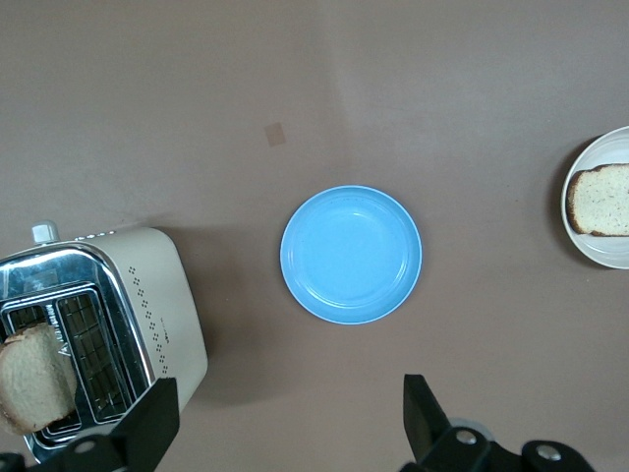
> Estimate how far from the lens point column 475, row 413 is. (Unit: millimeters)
Looks like 588mm.
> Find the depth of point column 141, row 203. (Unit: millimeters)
Somewhere near 550mm.
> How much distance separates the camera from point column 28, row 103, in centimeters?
Depth: 53.3cm.
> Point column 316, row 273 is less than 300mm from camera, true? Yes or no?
No.
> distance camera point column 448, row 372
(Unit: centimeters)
The camera is 58.0cm from point column 448, row 372.
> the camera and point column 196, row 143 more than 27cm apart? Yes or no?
Yes.
